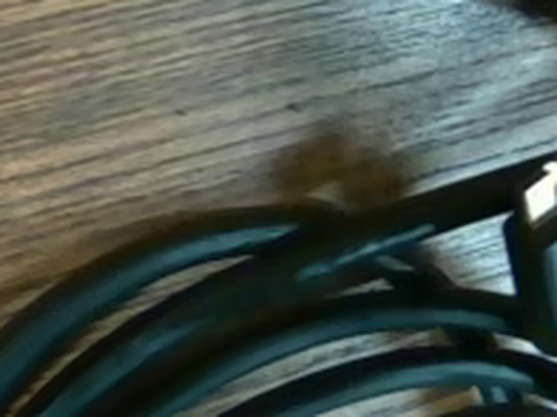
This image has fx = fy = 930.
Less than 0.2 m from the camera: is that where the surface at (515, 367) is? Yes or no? yes
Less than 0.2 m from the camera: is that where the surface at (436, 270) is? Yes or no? yes
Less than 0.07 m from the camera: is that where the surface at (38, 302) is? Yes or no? no
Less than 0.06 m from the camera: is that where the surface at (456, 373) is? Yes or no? no
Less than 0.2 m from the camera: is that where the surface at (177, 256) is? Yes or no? yes
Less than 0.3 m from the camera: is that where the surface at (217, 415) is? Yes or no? yes
